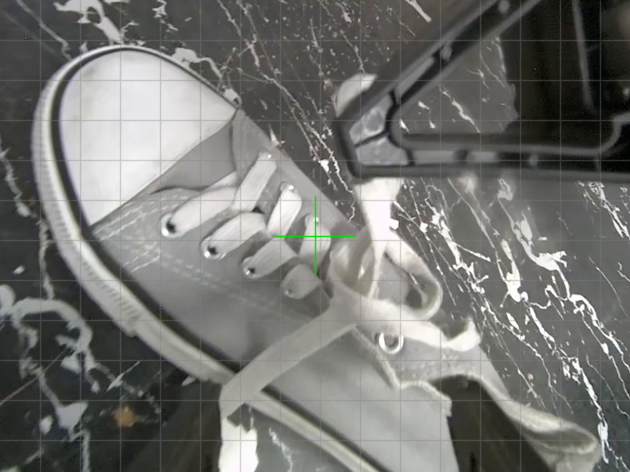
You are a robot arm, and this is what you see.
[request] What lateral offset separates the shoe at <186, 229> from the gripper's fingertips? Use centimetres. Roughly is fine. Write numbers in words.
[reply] six centimetres to the left
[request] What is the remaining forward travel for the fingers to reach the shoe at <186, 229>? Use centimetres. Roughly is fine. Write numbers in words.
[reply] five centimetres
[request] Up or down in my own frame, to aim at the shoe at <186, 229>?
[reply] up
